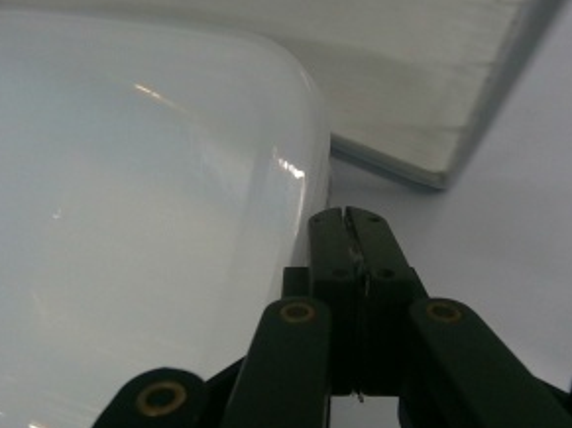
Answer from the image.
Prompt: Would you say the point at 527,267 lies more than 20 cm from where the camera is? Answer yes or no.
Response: no

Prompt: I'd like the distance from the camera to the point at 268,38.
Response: 16.5 cm

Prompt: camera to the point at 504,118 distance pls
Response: 15.3 cm

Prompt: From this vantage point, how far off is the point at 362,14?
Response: 15.9 cm

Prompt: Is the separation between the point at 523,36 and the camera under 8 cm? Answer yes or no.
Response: no

